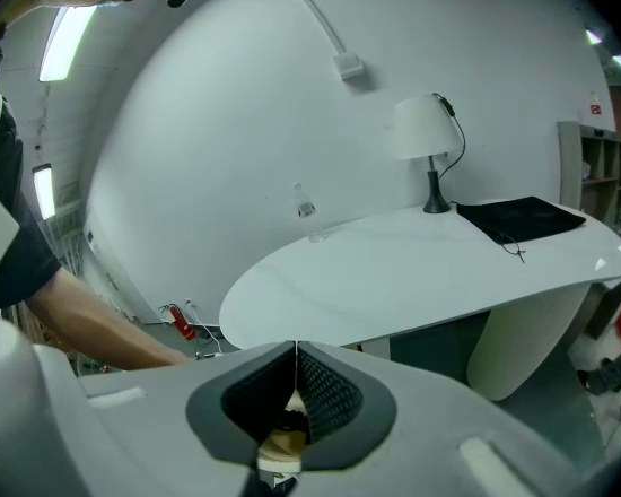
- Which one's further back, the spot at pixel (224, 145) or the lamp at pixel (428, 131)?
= spot at pixel (224, 145)
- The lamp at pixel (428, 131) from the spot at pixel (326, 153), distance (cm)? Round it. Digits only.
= 37
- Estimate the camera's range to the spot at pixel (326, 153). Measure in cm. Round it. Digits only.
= 63
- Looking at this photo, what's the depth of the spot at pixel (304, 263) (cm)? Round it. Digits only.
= 53
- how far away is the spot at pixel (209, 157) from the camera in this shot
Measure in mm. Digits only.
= 725
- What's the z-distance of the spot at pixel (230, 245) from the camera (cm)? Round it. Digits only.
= 94
